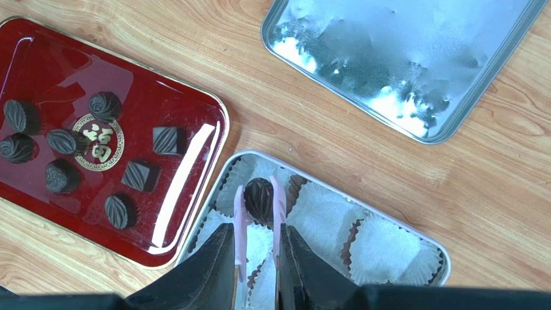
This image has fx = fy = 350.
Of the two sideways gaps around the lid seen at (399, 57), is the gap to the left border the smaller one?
no
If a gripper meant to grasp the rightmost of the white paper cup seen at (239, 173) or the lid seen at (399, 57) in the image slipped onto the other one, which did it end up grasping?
the white paper cup
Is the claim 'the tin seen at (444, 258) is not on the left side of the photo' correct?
yes
